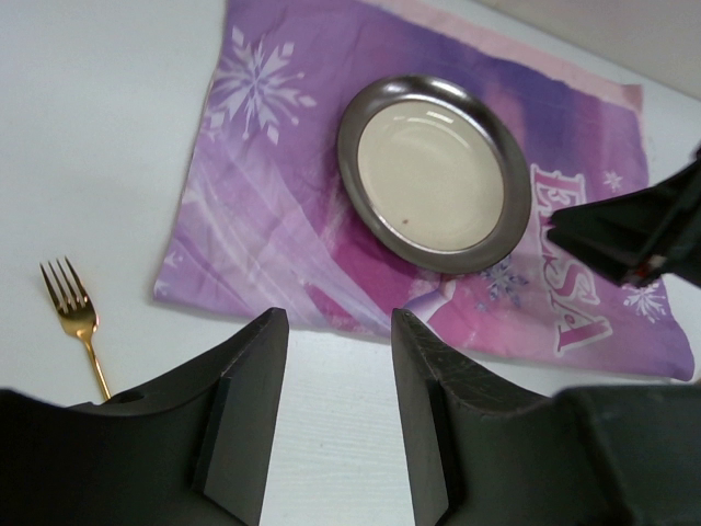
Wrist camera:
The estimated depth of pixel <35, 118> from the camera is 348 mm.
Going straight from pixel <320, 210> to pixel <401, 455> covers 231 mm.
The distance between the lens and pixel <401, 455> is 373 mm.
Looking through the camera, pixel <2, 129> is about 338 mm away.
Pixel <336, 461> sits 353 mm from the camera.
